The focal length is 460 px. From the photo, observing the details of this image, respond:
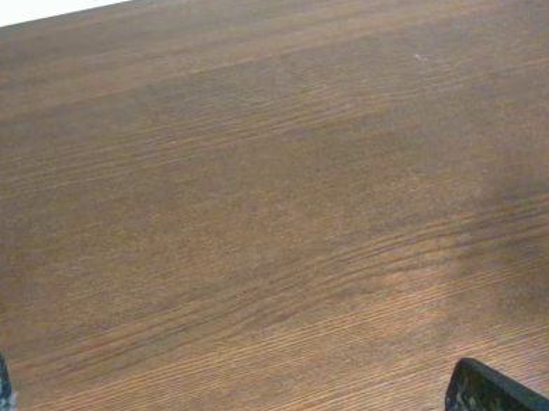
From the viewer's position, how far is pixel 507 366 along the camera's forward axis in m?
0.332

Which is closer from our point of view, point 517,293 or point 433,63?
point 517,293

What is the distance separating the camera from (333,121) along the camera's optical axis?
1.480 feet

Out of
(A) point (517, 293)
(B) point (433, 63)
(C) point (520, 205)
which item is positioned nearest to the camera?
(A) point (517, 293)

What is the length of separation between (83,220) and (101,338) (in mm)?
107

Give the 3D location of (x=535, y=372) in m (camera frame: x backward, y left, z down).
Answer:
(-0.332, -0.183, 0.118)

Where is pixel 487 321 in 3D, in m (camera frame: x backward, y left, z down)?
(-0.350, -0.158, 0.087)

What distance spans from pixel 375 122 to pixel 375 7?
0.181 metres

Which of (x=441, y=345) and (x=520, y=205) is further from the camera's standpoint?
(x=520, y=205)

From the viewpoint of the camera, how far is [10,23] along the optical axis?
50.8cm

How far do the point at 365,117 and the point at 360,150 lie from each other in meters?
0.043

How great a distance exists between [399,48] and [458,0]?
0.390ft

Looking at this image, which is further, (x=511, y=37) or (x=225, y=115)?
(x=511, y=37)

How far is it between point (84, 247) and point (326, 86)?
28.4cm

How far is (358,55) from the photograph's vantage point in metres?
0.503

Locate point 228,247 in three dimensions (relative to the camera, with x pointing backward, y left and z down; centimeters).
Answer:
(-37.3, 3.9, 3.5)

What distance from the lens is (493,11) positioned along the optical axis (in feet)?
1.813

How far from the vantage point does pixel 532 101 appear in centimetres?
47.6

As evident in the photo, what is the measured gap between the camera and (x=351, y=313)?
348mm

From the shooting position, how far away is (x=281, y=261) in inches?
14.49

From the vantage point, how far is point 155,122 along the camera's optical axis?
0.440 metres

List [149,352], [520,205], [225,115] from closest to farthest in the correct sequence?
[149,352] < [520,205] < [225,115]

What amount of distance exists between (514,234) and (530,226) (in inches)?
0.70
